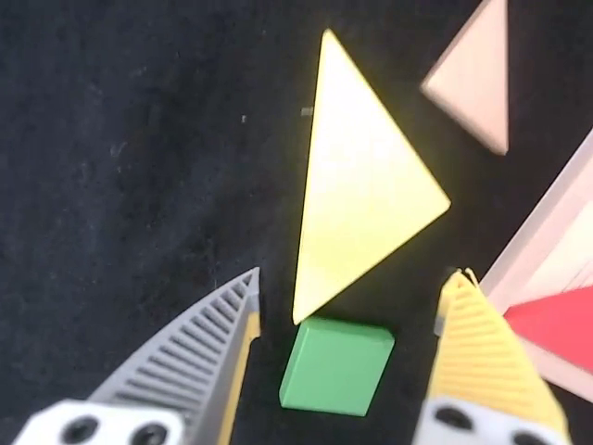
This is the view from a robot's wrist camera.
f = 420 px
<question>How far should the jaws open to grab the green square located at x=335, y=363, in centimeters? Round it. Don't use digits.</question>
<answer>Three centimetres.</answer>
<question>Is it the tan triangle located at x=476, y=79 or the tray located at x=547, y=265 that's farther from the camera?</question>
<answer>The tray.</answer>
